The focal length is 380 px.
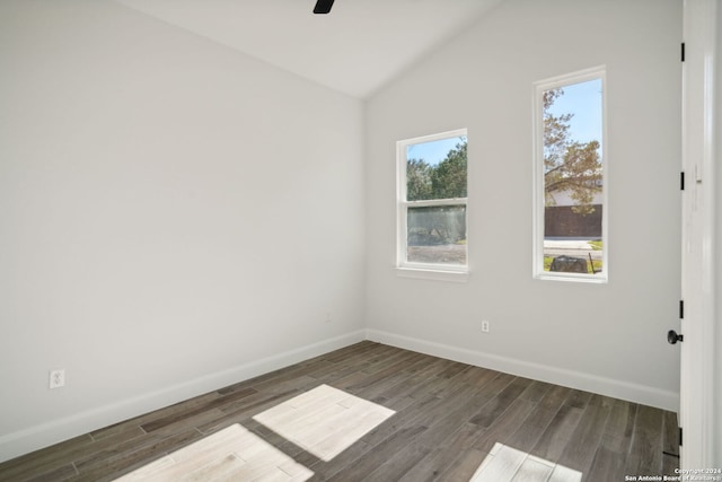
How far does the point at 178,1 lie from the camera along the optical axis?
2701 mm

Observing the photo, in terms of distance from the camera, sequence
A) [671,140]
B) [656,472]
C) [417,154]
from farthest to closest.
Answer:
[417,154]
[671,140]
[656,472]

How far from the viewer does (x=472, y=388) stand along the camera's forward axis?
10.4 feet

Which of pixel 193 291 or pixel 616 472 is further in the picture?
pixel 193 291

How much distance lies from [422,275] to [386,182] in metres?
1.18

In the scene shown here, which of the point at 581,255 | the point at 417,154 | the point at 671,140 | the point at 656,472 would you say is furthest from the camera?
the point at 417,154

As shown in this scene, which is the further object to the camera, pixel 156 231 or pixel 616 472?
pixel 156 231

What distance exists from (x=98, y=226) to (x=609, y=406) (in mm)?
3839

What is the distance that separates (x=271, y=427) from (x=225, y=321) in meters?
1.06

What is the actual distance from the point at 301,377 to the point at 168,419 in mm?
1129

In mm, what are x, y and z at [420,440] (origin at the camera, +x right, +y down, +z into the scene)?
(375, 1265, 2408)

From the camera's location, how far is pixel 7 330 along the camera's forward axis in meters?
2.21

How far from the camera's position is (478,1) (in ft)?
11.2

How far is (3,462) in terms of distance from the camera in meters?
2.18

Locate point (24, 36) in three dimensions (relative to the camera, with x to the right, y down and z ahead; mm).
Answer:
(-1995, -1210, 2252)

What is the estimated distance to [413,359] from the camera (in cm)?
392

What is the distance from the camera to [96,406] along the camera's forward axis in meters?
2.55

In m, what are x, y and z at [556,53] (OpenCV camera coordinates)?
(1.64, -1.57, 3.19)

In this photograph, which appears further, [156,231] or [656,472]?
[156,231]

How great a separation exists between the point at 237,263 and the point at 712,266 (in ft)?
10.1

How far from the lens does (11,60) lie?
2217 millimetres

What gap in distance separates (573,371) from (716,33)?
2709 millimetres

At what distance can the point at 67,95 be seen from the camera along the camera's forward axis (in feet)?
7.95
